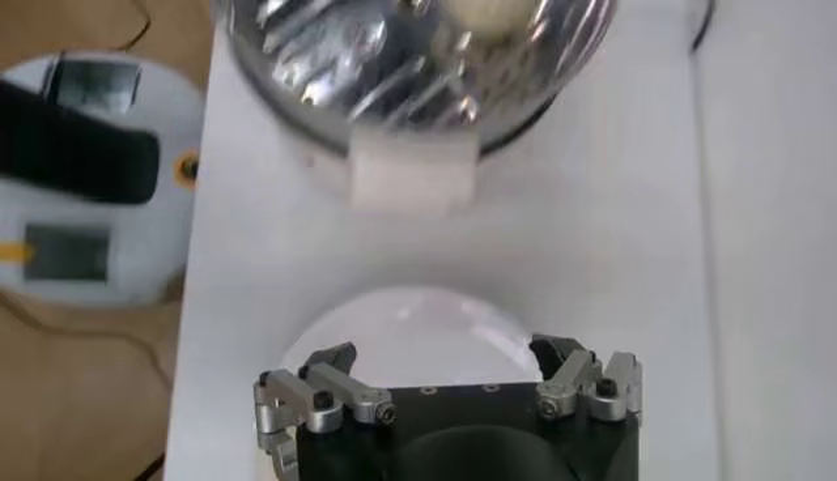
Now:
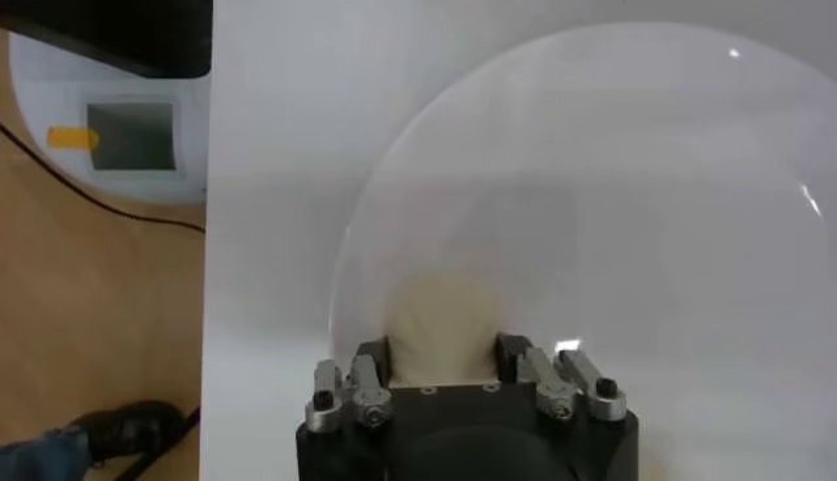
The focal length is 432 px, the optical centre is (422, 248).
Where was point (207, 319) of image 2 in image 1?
[170, 443]
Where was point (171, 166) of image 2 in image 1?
[103, 277]
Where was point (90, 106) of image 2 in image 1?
[29, 225]
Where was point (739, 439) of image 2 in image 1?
out of view
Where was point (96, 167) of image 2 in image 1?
[26, 278]
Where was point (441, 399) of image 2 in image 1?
on the gripper
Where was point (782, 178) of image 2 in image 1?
[488, 355]
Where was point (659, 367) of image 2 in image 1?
hidden
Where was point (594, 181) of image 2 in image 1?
[395, 358]
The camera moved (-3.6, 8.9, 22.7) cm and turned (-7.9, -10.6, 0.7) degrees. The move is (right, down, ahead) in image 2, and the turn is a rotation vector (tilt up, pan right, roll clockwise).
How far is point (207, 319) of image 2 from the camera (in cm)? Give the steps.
In image 1: (170, 443)
Lens distortion: small
Without the rotation = (170, 443) rotated by (7.9, 10.6, -0.7) degrees = (278, 365)
Disparity in x = 278 - 207 = 71 px
Pixels from centre = 278 - 422 = -144 px
Depth = (focal length * move right - pixels from centre * move ahead) / disparity = (432 * (-3.6) - (-144) * 22.7) / 71 = (-1555.2 - (-3268.8)) / 71 = 1713.6 / 71 = 24.1 cm
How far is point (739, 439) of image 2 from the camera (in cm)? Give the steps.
In image 1: out of view, so can't triangulate
Depth by eye ~ 23.3 cm
